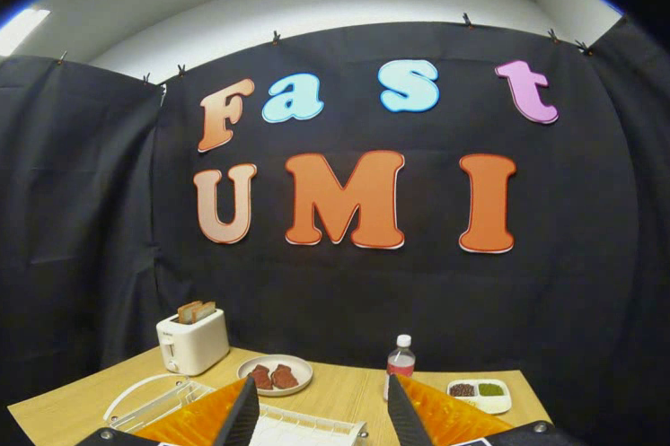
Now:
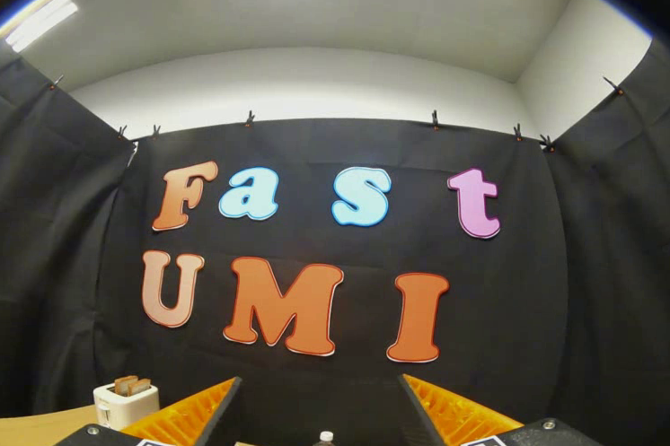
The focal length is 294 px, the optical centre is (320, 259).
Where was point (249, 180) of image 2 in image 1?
[289, 87]
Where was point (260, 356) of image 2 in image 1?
[327, 256]
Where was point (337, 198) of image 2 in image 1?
[384, 89]
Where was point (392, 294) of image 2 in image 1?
[458, 176]
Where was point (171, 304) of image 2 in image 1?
[229, 219]
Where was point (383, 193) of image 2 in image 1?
[432, 81]
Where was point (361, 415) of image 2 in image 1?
[438, 317]
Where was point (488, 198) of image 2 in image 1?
[539, 87]
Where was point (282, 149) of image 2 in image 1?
[316, 55]
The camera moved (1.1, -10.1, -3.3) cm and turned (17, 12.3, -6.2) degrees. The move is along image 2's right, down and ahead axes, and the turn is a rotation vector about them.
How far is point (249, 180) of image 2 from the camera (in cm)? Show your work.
Same point in image 1: (289, 87)
Lens distortion: too large to triangulate
Depth by eye ≈ 100.7 cm
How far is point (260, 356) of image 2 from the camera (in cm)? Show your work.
Same point in image 1: (327, 256)
Lens distortion: too large to triangulate
Depth by eye ≈ 81.7 cm
